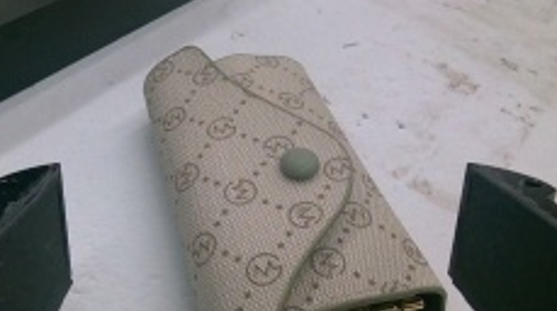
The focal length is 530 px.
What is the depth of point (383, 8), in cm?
26.5
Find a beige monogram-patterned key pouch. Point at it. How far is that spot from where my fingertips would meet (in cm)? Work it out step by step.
Where the fingertips would meet: pixel (262, 219), depth ≈ 11.2 cm
Beige monogram-patterned key pouch: pixel (319, 292), depth ≈ 12.1 cm
Ahead = object depth − fingertip depth = 12.1 − 11.2 = 0.9 cm
Right of the fingertips ≈ 1.4 cm
Down from the fingertips ≈ 1.7 cm
Straight-line distance = √(ahead² + right² + down²) = √(0.9² + 1.4² + 1.7²) = 2.4 cm
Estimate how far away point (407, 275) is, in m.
0.126
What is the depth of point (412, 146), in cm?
19.1
